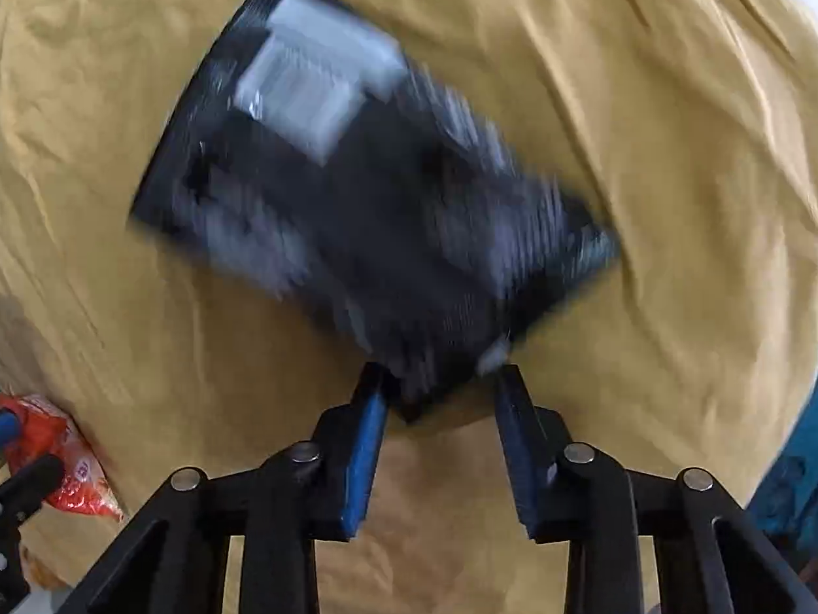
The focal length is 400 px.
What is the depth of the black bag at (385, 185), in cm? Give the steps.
Physical size ≈ 6.3 cm
Edges: (298, 300), (457, 93)
Size in pixels = √((457 - 298)² + (300 - 93)²) = 261 px
Distance from the camera = focal length · physical size / size in pixels = 400 · 6.3 / 261 = 9.7 cm
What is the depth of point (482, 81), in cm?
8.9
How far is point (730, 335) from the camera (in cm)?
10.1
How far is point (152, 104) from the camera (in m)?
0.091
